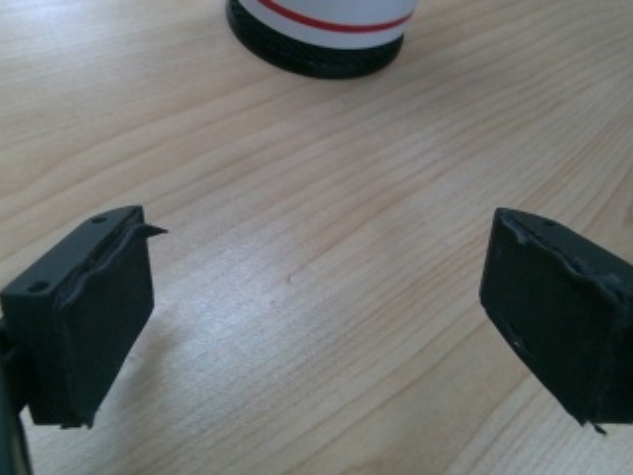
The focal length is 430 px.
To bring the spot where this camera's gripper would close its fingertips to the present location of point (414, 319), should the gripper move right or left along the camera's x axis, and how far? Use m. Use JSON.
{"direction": "right", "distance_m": 0.027}

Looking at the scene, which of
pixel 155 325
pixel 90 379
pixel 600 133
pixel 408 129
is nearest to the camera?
pixel 90 379

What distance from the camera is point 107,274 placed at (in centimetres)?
7.6

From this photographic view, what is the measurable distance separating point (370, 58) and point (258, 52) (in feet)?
0.156

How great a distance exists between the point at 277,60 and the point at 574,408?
0.157m

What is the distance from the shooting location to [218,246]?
0.436ft

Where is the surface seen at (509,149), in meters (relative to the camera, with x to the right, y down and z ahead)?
(0.080, -0.037, 0.183)

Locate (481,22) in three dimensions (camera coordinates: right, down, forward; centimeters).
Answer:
(8.7, -11.3, 23.1)

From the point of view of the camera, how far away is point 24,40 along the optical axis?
159 mm

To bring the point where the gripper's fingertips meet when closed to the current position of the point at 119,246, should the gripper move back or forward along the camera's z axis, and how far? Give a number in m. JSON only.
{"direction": "back", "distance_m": 0.030}

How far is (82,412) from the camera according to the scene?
6.8cm

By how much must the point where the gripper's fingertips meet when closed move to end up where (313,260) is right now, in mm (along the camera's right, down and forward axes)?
(-4, 5, 25)

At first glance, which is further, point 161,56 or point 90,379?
point 161,56

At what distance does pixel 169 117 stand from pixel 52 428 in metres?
0.106

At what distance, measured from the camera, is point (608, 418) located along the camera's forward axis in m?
0.074

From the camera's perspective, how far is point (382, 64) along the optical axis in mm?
191

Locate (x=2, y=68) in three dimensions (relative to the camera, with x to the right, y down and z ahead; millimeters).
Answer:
(-115, -62, 150)

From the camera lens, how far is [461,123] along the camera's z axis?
0.609 feet

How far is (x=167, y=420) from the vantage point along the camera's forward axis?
0.347ft

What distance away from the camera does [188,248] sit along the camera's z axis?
0.130 meters

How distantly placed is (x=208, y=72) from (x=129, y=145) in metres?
0.048

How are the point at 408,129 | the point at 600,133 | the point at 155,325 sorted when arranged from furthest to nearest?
1. the point at 600,133
2. the point at 408,129
3. the point at 155,325

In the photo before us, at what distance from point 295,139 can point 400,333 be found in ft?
0.262

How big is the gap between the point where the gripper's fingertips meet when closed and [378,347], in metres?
0.037

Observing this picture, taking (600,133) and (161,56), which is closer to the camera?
(161,56)

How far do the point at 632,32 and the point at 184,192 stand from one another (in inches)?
10.82
